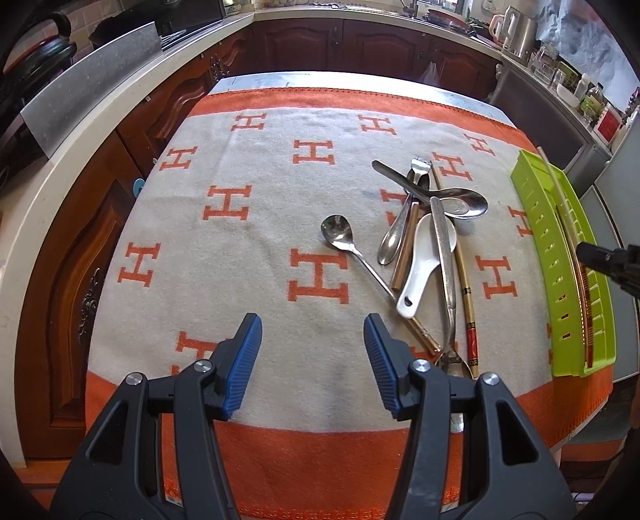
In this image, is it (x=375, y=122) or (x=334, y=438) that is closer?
(x=334, y=438)

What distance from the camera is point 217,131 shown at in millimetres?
291

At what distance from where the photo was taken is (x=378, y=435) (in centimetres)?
13.1

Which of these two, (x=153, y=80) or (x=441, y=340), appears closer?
(x=441, y=340)

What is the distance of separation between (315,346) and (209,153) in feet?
0.820

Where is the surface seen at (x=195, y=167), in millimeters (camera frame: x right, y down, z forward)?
(-139, -99, 255)

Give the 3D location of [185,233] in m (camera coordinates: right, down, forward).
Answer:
(-0.121, -0.017, 0.211)

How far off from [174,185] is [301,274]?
183 millimetres

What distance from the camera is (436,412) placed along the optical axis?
0.054 m

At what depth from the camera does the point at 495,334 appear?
0.534 feet

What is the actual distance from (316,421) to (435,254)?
0.532ft

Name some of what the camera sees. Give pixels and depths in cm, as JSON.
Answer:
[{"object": "fork", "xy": [418, 166], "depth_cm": 23.2}]

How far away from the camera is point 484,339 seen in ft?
0.532

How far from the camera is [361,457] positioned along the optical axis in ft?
0.405

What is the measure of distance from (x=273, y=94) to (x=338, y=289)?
33.7cm

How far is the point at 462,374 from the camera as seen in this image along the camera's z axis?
0.485ft

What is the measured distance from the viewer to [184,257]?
19.8cm
